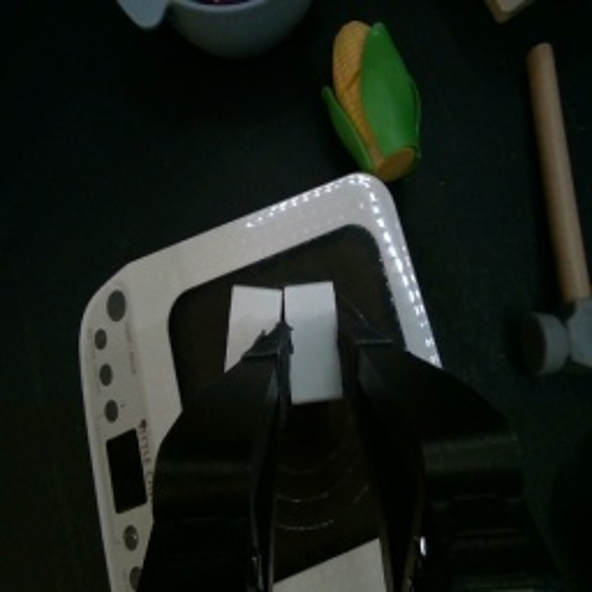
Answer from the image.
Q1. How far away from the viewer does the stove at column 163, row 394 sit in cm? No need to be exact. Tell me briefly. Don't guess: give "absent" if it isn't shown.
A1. The camera is separated from the stove at column 163, row 394 by 18 cm.

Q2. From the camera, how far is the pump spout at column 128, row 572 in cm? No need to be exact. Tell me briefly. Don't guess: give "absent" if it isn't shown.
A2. absent

